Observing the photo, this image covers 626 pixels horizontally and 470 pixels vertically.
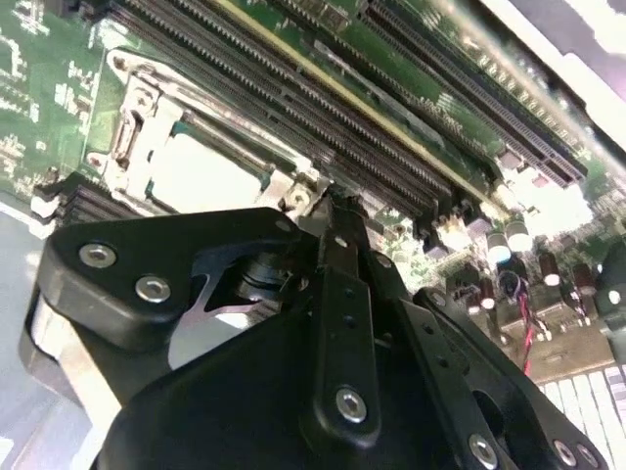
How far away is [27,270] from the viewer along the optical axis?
0.196 m

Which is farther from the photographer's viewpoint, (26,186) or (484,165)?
(26,186)

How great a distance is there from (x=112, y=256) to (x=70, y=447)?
0.150 metres

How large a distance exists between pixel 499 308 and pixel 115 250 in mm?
173

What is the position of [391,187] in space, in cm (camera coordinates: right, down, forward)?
(3.1, -1.8, 15.1)

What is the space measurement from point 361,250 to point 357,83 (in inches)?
2.06

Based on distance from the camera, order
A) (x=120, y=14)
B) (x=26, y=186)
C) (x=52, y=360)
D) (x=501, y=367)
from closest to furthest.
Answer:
1. (x=52, y=360)
2. (x=501, y=367)
3. (x=120, y=14)
4. (x=26, y=186)

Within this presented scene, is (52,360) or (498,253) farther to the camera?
(498,253)

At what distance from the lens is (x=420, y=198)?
5.96 inches

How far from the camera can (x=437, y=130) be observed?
0.133 m

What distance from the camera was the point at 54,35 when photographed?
0.447 feet

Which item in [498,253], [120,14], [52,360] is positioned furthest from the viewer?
[498,253]

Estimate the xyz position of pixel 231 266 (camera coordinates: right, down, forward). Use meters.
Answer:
(-0.022, 0.009, 0.108)

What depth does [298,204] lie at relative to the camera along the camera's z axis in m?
0.159

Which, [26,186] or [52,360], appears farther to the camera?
[26,186]

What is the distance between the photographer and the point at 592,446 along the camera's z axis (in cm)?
8.1

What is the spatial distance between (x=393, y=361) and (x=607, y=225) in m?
0.117

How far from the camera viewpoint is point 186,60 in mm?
131

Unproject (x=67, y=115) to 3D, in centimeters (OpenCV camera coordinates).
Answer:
(-10.1, -4.9, 16.0)

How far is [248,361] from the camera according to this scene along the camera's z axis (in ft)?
0.228

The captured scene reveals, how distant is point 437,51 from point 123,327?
10.2cm

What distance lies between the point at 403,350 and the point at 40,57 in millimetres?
163

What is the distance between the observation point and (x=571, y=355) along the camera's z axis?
0.161 metres
